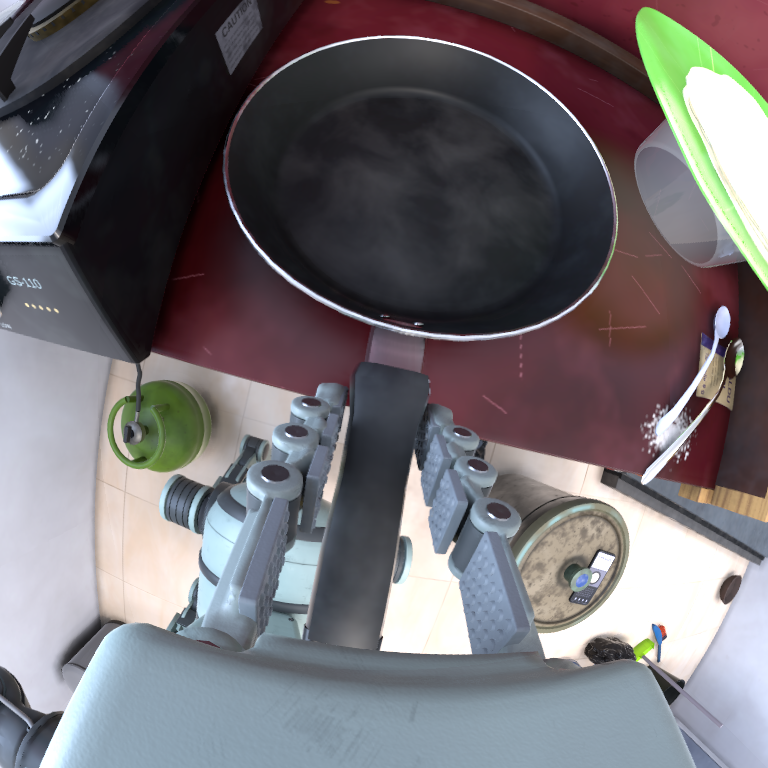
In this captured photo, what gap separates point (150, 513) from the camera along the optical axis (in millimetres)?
1042

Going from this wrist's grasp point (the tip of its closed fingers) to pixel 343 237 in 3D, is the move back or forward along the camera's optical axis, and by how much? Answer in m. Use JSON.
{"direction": "forward", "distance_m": 0.053}

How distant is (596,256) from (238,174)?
0.205m

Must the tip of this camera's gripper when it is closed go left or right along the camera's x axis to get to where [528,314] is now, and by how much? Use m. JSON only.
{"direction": "right", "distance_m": 0.076}

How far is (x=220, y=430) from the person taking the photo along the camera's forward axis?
3.494ft

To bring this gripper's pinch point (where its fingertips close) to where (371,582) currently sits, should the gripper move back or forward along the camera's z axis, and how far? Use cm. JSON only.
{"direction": "back", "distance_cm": 2.2}

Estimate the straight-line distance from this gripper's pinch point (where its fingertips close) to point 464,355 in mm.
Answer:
102

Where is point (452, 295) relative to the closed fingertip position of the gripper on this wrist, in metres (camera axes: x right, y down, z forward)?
(0.041, -0.072, 0.056)

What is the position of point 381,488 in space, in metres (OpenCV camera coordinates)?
(-0.001, 0.040, 0.136)

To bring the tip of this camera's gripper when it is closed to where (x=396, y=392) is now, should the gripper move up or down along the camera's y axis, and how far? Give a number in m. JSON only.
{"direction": "up", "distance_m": 0.018}

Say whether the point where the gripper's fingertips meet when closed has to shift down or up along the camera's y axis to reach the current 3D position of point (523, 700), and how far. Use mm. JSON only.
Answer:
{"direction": "down", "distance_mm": 18}

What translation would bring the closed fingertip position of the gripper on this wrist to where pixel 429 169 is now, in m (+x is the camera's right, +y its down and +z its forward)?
(0.031, -0.164, 0.065)

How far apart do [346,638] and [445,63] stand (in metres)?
0.355

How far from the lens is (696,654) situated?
1.278m

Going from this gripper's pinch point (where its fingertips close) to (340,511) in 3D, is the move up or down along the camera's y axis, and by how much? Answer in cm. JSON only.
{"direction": "down", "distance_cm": 2.7}

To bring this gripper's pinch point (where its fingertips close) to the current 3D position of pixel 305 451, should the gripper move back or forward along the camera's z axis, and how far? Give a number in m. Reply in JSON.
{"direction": "back", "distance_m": 0.044}

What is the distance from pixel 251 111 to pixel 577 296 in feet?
0.700

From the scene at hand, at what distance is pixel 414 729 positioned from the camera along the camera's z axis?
27 millimetres

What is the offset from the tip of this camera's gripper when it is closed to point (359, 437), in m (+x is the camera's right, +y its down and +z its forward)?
(-0.008, -0.001, -0.009)

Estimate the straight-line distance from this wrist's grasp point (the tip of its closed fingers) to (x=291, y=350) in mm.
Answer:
99
